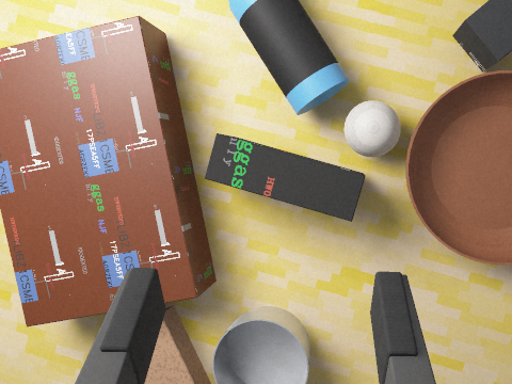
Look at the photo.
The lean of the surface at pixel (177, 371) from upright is 90 deg.
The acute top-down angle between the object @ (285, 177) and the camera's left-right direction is 15 deg.
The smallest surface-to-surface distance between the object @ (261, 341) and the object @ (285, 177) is 3.6 in.
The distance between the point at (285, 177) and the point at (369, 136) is 2.7 in.
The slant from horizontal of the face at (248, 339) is 0 deg.
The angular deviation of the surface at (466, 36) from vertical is 0 deg.
